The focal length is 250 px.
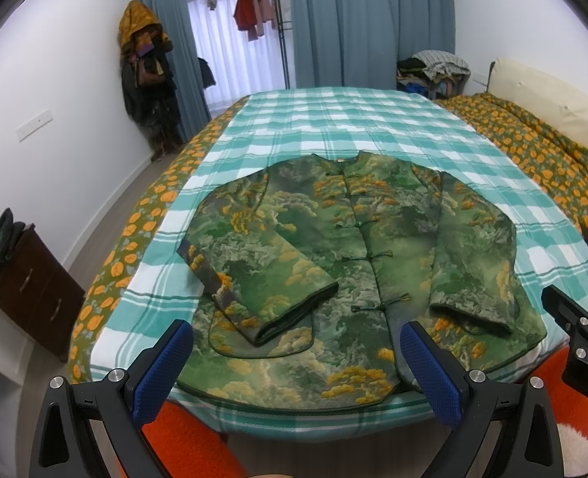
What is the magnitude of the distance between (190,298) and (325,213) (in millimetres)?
303

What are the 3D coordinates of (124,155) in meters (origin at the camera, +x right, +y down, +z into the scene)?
(-1.627, -0.834, 1.904)

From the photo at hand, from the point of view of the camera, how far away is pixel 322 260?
39.4 cm

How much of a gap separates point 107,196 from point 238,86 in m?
2.732

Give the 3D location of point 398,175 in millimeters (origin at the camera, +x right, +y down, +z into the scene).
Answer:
(257, -158, 563)

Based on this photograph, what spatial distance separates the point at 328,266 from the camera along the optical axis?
382 millimetres

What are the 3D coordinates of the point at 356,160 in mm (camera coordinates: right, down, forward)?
(171, -216, 644)

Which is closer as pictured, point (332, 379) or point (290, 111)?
point (332, 379)

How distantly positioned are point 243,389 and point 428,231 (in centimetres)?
40.5

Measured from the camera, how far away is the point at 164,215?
1.885ft

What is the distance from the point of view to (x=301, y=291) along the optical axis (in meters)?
0.325

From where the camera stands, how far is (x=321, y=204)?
20.53 inches

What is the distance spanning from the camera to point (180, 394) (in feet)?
0.845

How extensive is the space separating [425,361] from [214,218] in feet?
1.361

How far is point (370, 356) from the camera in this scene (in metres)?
0.260

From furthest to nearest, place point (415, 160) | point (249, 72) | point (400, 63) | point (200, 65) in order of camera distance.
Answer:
point (249, 72)
point (200, 65)
point (400, 63)
point (415, 160)

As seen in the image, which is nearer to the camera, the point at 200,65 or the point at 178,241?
the point at 178,241

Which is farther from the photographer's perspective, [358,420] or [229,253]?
[229,253]

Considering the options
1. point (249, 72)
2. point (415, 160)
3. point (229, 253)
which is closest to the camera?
point (229, 253)

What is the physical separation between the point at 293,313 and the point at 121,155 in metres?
2.420

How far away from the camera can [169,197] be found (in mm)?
633

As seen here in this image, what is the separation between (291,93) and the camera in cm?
146.8

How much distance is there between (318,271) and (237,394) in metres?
0.203
